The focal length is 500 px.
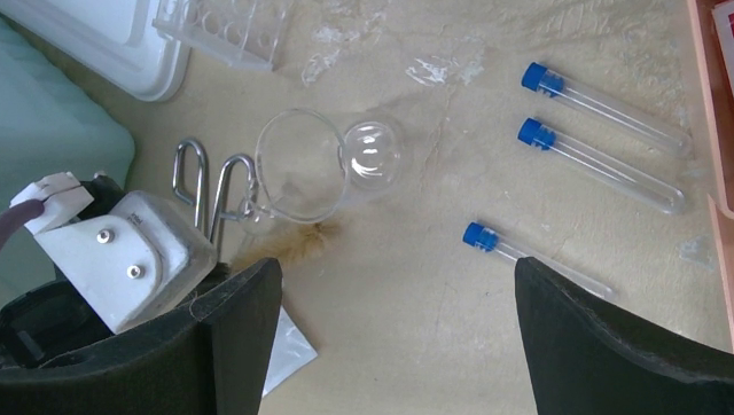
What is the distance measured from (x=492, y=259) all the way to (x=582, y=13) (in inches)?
5.37

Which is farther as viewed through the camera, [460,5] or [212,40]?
[212,40]

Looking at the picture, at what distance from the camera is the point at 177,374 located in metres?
0.084

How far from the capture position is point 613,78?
9.22 inches

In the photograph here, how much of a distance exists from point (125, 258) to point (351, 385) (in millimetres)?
199

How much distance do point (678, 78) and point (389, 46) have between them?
0.501 ft

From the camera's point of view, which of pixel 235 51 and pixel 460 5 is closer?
pixel 460 5

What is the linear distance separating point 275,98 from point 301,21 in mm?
52

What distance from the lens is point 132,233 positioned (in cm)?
20.0

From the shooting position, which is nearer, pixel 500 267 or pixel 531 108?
pixel 531 108

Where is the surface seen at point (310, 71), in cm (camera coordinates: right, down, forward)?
(-3.6, -8.6, 32.2)

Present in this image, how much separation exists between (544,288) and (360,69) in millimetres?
218

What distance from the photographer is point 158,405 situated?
0.077 meters

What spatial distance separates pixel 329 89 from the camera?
1.039 feet

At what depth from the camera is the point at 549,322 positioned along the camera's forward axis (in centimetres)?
11.2

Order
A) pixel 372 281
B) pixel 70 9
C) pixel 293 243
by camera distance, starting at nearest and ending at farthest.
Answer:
pixel 372 281
pixel 293 243
pixel 70 9

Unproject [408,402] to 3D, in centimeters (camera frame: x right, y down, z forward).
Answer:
(2.8, 13.0, 32.7)

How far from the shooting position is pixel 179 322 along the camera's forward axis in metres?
0.097

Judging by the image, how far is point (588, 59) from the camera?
23.9 centimetres

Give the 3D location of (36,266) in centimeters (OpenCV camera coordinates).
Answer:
(-24.5, 4.4, 38.4)

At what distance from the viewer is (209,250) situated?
0.713ft

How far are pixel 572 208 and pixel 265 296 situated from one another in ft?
0.594

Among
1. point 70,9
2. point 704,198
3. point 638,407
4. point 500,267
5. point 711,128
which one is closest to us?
point 638,407
